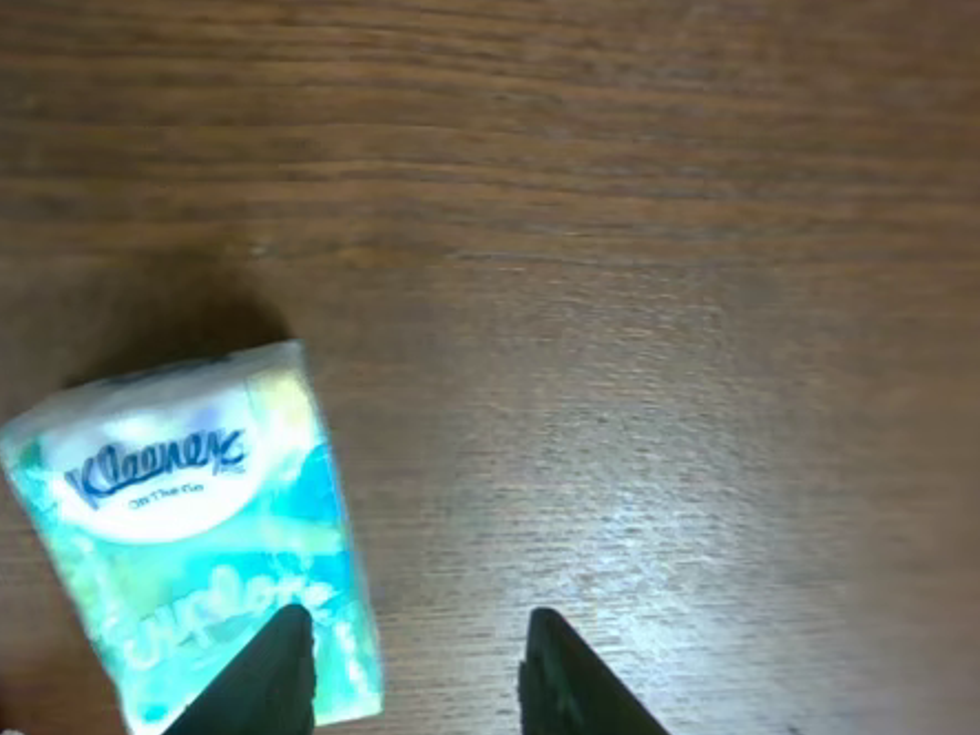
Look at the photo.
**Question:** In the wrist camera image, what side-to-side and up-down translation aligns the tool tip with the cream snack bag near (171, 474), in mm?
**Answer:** left: 41 mm / up: 6 mm

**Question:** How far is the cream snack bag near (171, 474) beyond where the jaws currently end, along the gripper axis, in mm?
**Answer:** 31 mm

